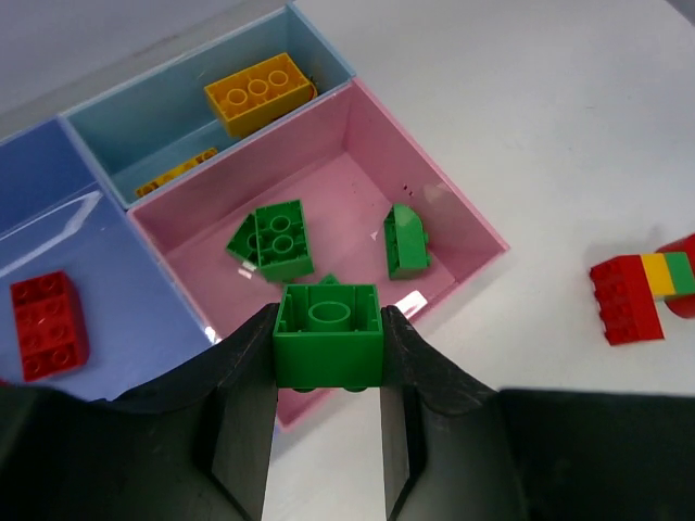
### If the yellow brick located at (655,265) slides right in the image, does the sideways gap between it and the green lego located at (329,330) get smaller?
No

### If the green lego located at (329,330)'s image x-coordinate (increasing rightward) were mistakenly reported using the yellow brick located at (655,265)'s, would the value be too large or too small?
Too large

